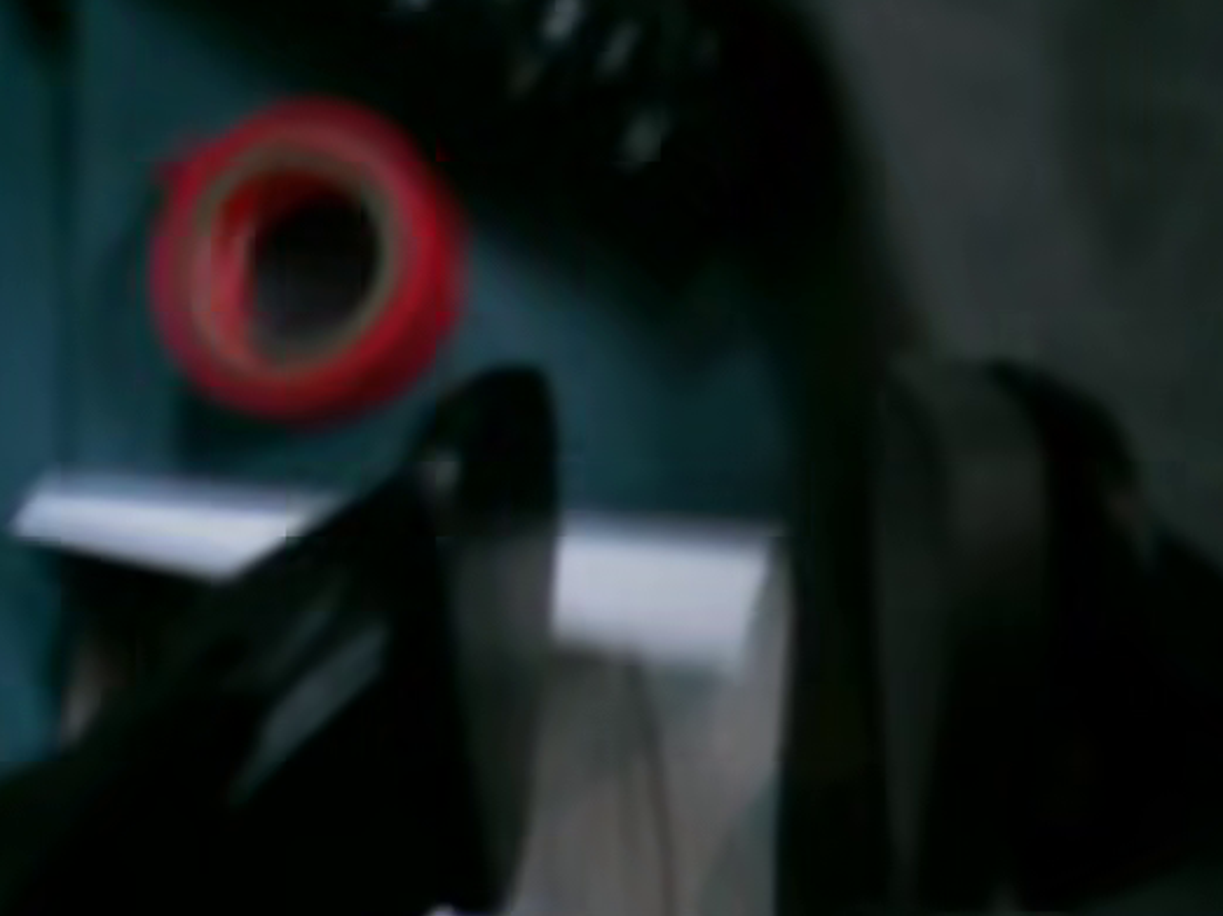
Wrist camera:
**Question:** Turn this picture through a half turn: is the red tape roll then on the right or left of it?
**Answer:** Right.

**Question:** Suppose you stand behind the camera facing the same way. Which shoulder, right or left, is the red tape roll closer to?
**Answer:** Left.

